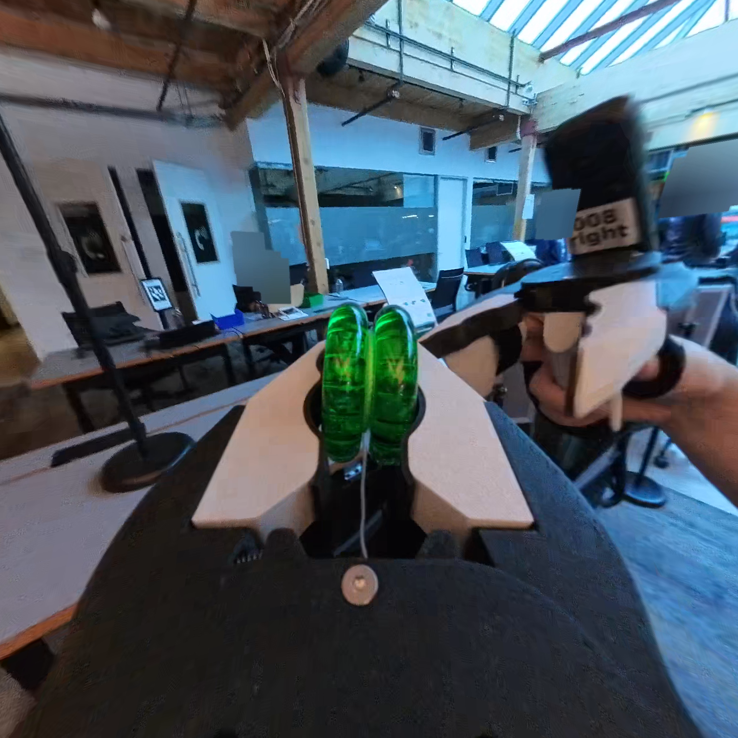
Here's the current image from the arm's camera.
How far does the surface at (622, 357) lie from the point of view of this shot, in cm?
approx. 11 centimetres
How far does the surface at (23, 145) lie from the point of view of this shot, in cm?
approx. 337 centimetres
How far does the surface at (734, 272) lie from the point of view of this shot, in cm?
approx. 177 centimetres
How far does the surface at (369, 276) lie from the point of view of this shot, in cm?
approx. 409 centimetres
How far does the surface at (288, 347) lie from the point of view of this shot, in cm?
approx. 357 centimetres
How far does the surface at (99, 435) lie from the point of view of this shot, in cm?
approx. 111 centimetres
